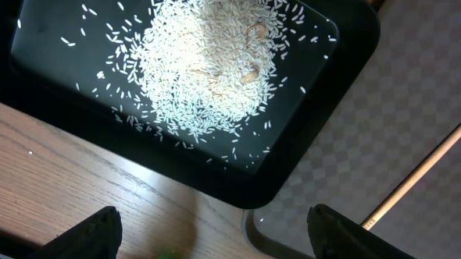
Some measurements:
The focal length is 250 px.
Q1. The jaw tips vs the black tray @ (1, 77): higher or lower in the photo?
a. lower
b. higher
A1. a

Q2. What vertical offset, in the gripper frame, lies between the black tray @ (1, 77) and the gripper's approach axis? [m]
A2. 0.018 m up.

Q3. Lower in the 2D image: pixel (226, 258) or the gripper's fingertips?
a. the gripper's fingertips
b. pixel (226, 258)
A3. b

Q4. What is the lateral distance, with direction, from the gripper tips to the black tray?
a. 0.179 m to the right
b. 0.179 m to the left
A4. b

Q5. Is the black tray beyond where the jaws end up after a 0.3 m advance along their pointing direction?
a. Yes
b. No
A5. b

